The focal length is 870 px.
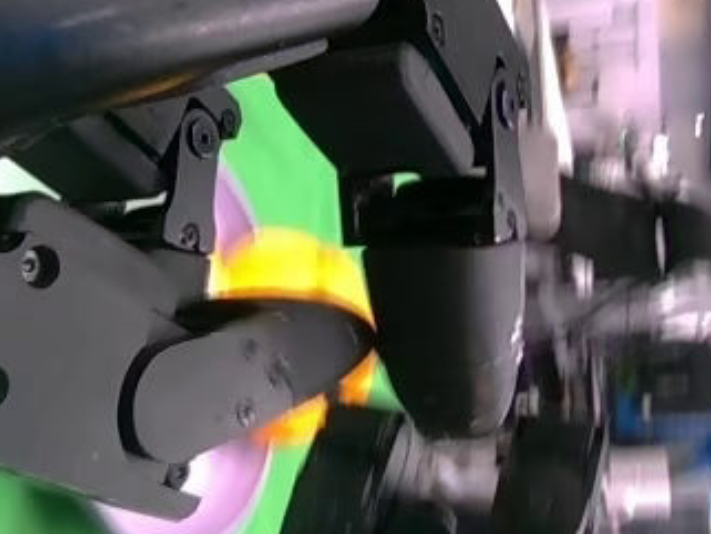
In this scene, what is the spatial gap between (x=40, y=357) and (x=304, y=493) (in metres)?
0.165

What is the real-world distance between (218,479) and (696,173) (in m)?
5.382

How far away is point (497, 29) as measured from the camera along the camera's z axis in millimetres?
129

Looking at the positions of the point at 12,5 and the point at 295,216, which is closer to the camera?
the point at 12,5

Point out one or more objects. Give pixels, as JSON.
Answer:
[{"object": "plate", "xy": [207, 493]}]

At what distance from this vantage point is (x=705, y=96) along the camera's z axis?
16.834ft

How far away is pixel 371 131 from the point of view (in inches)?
4.51

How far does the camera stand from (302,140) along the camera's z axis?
0.617m

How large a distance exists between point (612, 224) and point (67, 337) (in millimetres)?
2148

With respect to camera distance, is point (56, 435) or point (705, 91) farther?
point (705, 91)

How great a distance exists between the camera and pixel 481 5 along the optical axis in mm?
123

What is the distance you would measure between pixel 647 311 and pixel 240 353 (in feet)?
8.138

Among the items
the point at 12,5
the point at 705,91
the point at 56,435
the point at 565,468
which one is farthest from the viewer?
the point at 705,91

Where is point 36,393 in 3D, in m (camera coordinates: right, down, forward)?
(-0.032, 0.013, 0.089)

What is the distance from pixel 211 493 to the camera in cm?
43.8

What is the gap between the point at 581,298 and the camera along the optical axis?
8.249ft

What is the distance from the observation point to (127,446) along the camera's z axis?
0.099 metres

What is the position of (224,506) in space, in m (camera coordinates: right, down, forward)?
(-0.064, 0.118, 0.435)
